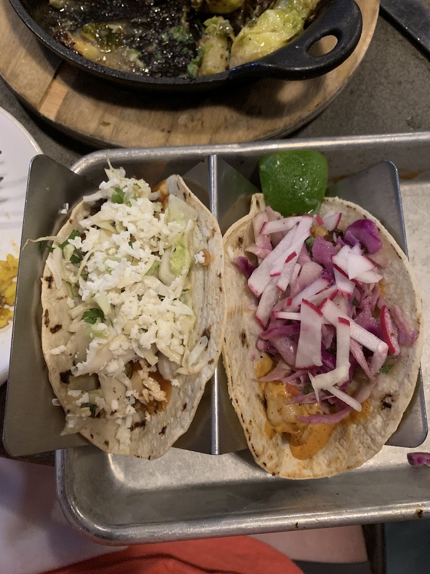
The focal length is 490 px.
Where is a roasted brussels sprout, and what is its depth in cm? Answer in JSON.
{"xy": [212, 48], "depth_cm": 27.9}
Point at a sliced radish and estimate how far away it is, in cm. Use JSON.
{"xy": [270, 265], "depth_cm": 24.1}
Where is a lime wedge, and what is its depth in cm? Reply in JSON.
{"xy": [293, 181], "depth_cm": 24.9}
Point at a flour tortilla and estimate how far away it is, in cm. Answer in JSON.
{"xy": [188, 384], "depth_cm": 22.3}
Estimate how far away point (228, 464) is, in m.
0.26
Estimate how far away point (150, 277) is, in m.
0.23
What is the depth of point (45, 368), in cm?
22.6
